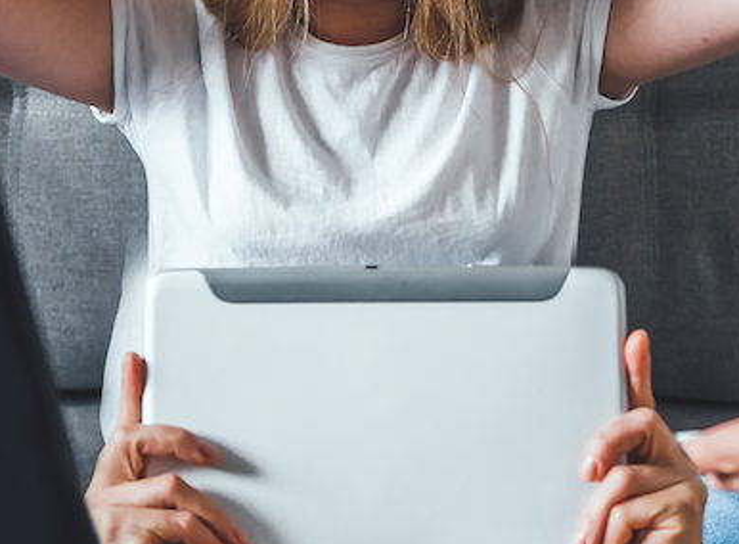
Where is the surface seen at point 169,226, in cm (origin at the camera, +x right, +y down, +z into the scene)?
(-20, -5, 124)

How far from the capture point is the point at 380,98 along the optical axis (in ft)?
4.04

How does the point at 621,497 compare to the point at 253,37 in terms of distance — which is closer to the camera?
the point at 621,497

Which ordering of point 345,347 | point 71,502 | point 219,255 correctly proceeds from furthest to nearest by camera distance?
point 219,255
point 345,347
point 71,502

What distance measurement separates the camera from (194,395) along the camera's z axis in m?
0.81

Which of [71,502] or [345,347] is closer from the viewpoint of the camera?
[71,502]

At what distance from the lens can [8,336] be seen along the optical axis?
1.34 feet

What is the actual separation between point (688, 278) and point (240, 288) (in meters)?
0.75

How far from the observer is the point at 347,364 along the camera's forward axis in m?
0.80

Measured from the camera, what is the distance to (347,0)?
1.29m

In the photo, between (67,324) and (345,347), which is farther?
(67,324)

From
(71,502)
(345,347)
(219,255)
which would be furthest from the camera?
(219,255)

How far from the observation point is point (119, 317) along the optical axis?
1288 mm

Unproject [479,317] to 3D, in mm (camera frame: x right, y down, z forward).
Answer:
(73, 29, 801)

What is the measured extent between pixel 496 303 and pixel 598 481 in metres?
0.14

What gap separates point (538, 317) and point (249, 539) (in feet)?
0.79

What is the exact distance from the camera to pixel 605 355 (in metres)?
0.81

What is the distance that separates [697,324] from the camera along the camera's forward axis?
1.41 meters

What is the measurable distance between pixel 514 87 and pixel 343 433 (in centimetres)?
55

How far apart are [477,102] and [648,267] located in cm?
32

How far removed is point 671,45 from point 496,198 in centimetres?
24

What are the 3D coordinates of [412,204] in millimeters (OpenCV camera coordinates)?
(43, -67, 1182)

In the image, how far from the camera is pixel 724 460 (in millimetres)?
694
